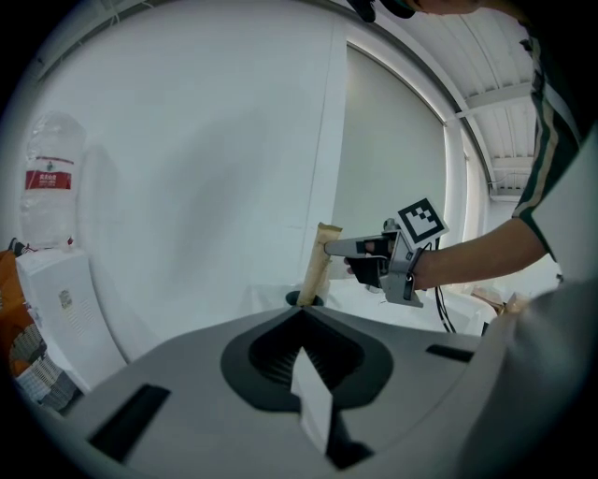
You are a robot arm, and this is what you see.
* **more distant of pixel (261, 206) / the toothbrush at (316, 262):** pixel (261, 206)
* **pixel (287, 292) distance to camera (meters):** 0.474
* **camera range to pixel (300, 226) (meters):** 0.480
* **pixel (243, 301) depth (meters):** 0.461
